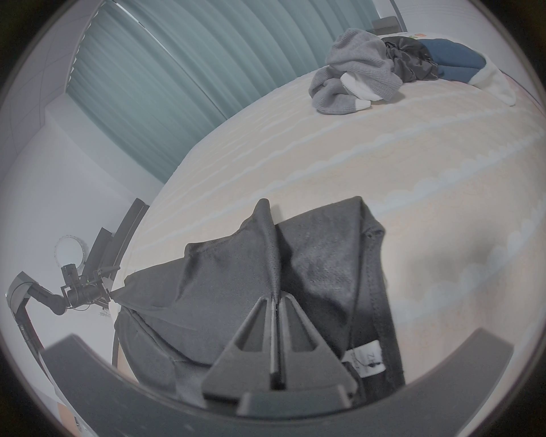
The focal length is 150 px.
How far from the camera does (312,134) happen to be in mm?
204

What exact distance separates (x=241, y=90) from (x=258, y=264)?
5.267 ft

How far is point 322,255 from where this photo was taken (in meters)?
0.096

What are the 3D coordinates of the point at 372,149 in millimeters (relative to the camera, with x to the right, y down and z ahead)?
(108, -74, 131)

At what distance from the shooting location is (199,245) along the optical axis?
0.185 metres

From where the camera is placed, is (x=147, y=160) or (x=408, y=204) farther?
(x=147, y=160)

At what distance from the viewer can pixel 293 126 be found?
0.838 feet

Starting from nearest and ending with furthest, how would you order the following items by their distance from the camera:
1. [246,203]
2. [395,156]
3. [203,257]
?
1. [395,156]
2. [203,257]
3. [246,203]

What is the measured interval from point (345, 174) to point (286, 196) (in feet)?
0.216

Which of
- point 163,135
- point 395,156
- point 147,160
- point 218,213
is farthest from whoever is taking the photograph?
point 147,160

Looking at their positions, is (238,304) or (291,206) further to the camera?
(291,206)

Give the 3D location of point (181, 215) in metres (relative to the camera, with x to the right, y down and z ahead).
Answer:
(-0.227, -0.008, 0.329)

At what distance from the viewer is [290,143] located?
22.2cm

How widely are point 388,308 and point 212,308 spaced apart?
138 mm

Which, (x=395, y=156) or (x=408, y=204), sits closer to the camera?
(x=408, y=204)

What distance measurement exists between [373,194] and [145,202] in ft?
8.781

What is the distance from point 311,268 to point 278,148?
205mm

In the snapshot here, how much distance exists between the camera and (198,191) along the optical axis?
0.348 meters

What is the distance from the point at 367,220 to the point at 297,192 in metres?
0.080

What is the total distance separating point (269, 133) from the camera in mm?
295

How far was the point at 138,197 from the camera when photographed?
5.761 ft

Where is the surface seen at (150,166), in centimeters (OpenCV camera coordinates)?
(-203.6, -86.7, 193.9)

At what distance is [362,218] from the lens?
3.76 inches
